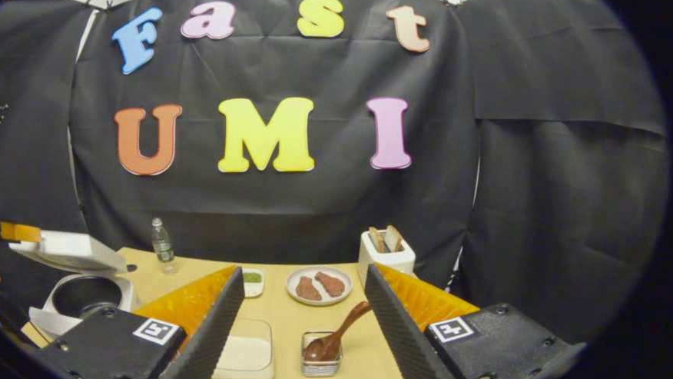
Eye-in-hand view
the surface at (252, 349) distance from viewpoint (cm): 39
spatial distance the surface at (452, 171) to the surface at (300, 0) (cm): 109
more remote of the surface at (139, 279) and the surface at (220, 64): surface at (220, 64)
the surface at (179, 271) observed depth (cm): 67
the surface at (394, 70) depth estimate (cm): 91
the surface at (300, 0) distance from lens (cm): 76
